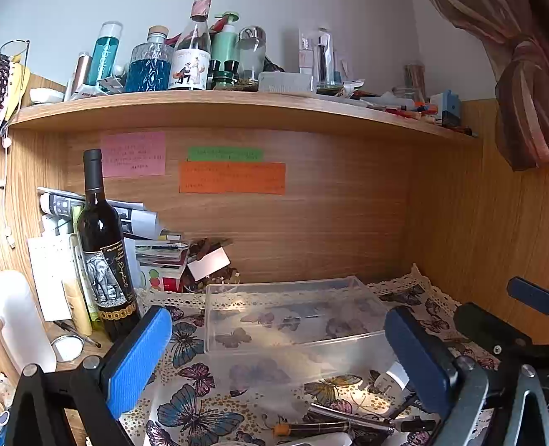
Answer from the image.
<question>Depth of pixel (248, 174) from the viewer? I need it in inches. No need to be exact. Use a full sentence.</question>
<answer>Pixel (248, 174) appears at a camera distance of 19 inches.</answer>
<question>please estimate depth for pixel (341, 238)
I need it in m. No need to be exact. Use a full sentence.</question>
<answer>The z-distance from the camera to pixel (341, 238) is 0.56 meters.</answer>
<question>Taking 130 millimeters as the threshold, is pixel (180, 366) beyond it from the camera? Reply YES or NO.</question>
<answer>YES</answer>
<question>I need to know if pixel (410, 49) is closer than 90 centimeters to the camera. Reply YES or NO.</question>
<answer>YES</answer>
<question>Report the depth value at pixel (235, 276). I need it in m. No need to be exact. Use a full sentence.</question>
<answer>The camera is separated from pixel (235, 276) by 0.47 meters.</answer>
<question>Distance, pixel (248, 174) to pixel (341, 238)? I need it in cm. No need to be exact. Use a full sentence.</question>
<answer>The direct distance between pixel (248, 174) and pixel (341, 238) works out to 25 centimeters.</answer>
